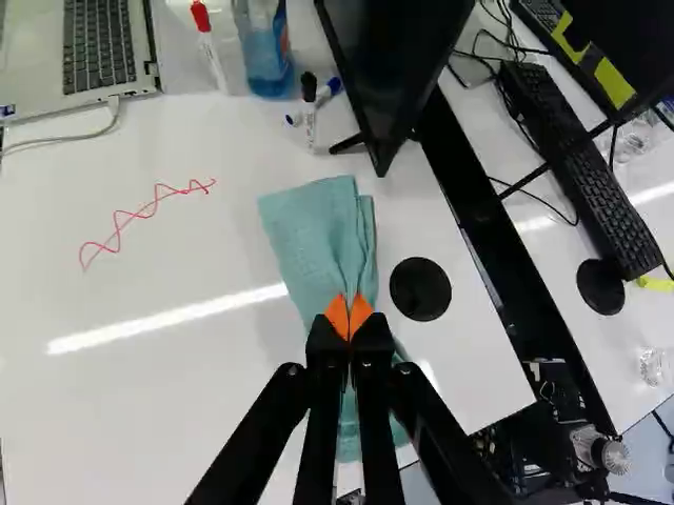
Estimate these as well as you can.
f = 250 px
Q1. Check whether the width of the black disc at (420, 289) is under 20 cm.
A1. yes

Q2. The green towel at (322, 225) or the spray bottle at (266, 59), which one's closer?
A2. the green towel

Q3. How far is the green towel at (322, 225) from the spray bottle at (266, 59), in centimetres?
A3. about 31.2 cm

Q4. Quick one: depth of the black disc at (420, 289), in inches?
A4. about 13.8 in

